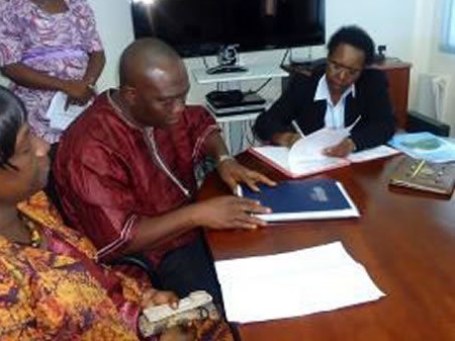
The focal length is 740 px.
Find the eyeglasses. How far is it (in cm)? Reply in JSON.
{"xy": [342, 68], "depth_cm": 246.0}
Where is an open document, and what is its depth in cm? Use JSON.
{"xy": [293, 284], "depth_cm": 154.9}
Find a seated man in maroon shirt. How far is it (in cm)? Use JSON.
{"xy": [151, 172], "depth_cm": 201.5}
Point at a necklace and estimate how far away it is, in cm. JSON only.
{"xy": [32, 231], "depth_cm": 162.0}
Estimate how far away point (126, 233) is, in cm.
178.7
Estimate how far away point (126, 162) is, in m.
1.929
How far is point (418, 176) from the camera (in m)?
1.967
